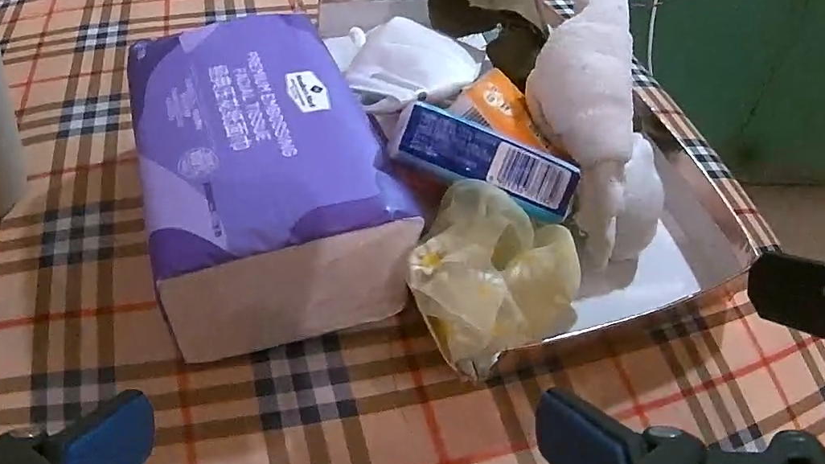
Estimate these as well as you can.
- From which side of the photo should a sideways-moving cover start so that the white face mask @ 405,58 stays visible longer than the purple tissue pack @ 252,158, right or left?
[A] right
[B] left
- B
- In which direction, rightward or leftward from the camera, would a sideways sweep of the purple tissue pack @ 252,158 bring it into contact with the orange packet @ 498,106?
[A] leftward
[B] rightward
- B
